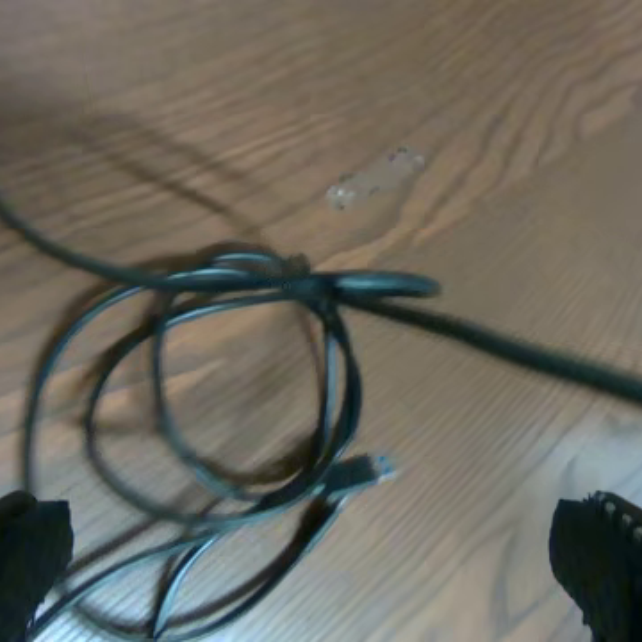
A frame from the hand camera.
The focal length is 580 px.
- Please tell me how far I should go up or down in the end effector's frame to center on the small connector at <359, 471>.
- Down: 4.9 inches
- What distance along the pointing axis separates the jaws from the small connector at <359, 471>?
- 6.3 inches
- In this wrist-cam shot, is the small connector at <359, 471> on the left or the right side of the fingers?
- Right
